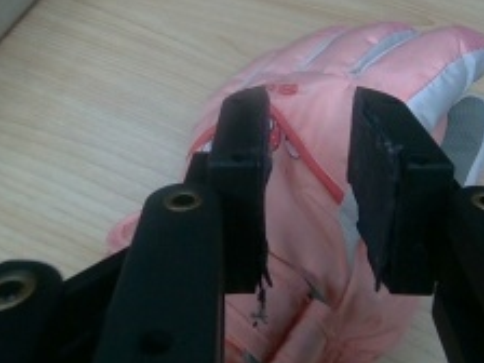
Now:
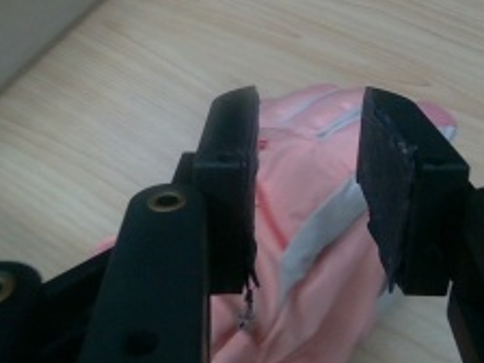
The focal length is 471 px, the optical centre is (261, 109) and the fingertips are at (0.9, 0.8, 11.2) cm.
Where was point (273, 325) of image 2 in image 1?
[346, 287]
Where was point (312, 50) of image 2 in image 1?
[303, 1]
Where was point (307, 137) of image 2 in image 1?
[340, 75]
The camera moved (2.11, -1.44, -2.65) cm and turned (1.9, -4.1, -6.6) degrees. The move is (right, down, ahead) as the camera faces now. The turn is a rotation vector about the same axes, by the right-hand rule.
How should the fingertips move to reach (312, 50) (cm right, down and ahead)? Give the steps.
Same point in image 1: (303, 1)
Lens distortion: small
Without the rotation = (303, 1) rotated by (-1.9, 4.1, 6.6) degrees = (348, 24)
Shift in x = 348 - 312 = 36 px
Pixels from centre = 348 - 261 = 87 px
Depth = (focal length · move right - pixels from centre · move ahead) / shift = (471 · 2.11 - 87 · (-2.65)) / 36 = (993.81 - (-230.55)) / 36 = 1224.36 / 36 = 34.0 cm
Right of the camera = (x - centre x) · depth / focal length = (312 - 261) · 34.0 / 471 = 3.7 cm
Down from the camera = (y - centre y) · depth / focal length = (50 - 109) · 34.0 / 471 = -4.3 cm
From the fingertips = (right, down, depth) - fingertips = (3.7, -4.3, 34.0) - (0.9, 0.8, 11.2) = (2.8, -5.1, 22.8) cm
Between the fingers? no
